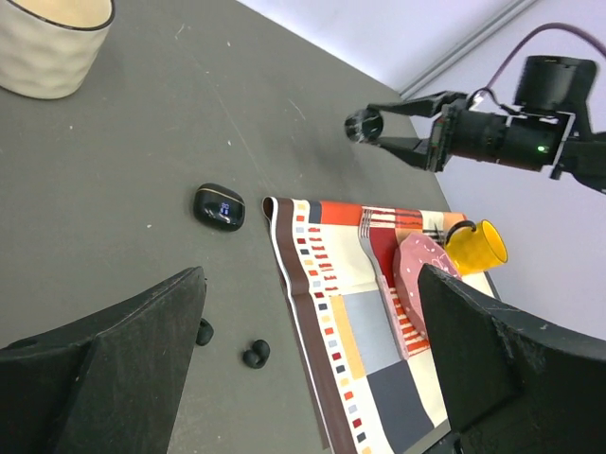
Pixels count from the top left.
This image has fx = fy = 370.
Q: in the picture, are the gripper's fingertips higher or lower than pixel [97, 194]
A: Lower
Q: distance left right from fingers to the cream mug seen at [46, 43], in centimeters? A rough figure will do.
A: left: 19
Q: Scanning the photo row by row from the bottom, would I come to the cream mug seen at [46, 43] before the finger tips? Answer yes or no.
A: No
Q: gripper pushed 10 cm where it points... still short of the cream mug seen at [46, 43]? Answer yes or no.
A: Yes
